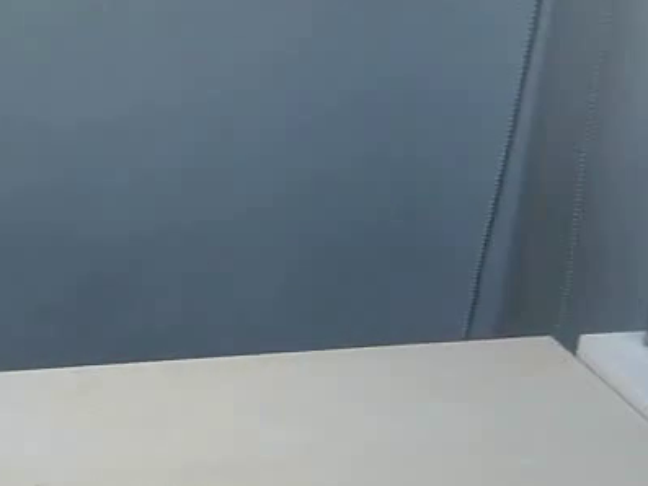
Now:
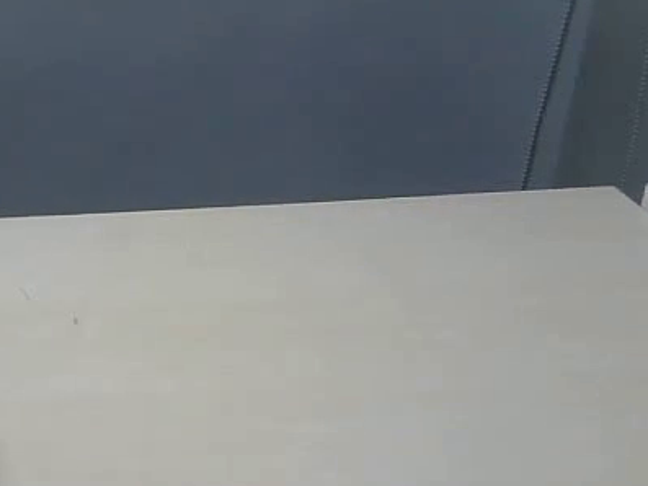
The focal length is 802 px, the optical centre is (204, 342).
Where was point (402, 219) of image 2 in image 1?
[354, 375]
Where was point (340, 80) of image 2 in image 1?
[292, 237]
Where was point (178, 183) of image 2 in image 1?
[141, 331]
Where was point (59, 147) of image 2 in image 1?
[25, 300]
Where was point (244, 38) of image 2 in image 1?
[200, 200]
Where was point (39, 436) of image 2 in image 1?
out of view
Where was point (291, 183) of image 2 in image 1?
[249, 330]
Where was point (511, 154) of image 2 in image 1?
[455, 300]
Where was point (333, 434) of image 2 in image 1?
out of view
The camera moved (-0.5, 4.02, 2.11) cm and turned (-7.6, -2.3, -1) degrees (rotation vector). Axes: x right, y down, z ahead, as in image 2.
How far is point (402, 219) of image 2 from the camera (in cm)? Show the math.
Match in image 1: (354, 375)
Lens distortion: small
Corrected for the turn = (354, 375) rotated by (7.6, 2.3, 1) degrees = (388, 271)
Shift in y = 271 - 219 = 52 px
Pixels from centre = 271 - 342 = -71 px
Depth = (focal length * move down - pixels from centre * move ahead) / shift = (802 * 4.02 - (-71) * 2.11) / 52 = (3224.04 - (-149.81)) / 52 = 3373.85 / 52 = 64.9 cm
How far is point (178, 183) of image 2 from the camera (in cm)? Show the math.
Match in image 1: (141, 331)
Lens distortion: small
Corrected for the turn = (141, 331) rotated by (7.6, 2.3, 1) degrees = (174, 223)
Shift in y = 223 - 183 = 40 px
Pixels from centre = 223 - 342 = -119 px
Depth = (focal length * move down - pixels from centre * move ahead) / shift = (802 * 4.02 - (-119) * 2.11) / 40 = (3224.04 - (-251.09)) / 40 = 3475.13 / 40 = 86.9 cm
